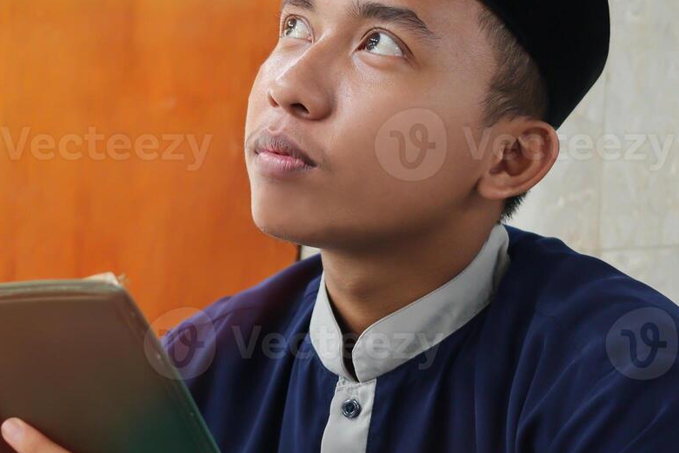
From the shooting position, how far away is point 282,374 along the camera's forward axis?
1626 millimetres

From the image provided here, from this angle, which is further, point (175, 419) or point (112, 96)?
point (112, 96)

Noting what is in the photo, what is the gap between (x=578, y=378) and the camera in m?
1.29

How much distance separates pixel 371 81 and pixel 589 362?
1.32 feet

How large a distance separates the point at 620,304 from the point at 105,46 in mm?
1440

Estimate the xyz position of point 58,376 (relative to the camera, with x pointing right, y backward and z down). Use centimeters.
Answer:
(-26, -107, 14)

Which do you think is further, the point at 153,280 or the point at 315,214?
the point at 153,280

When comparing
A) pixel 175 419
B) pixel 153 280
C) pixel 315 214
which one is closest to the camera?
pixel 175 419

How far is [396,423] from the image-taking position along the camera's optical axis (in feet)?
4.88

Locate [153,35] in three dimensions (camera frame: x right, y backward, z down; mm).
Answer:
(-391, -2460, -403)

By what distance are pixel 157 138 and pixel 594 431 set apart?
142 centimetres

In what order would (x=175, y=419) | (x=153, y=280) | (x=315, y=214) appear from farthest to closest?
(x=153, y=280), (x=315, y=214), (x=175, y=419)

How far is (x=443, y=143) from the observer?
57.3 inches

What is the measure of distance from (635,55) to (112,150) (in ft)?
3.45

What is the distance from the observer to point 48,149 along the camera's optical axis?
243cm

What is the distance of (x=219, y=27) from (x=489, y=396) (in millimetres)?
1288

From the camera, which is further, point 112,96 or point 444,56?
point 112,96

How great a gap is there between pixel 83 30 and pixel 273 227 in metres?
1.26

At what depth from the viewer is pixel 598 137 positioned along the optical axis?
7.13 feet

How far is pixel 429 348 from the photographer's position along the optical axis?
1509mm

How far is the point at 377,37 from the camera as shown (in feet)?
4.73

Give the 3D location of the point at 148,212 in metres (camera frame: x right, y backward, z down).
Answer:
(-0.39, -2.41, -0.03)

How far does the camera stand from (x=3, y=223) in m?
2.42
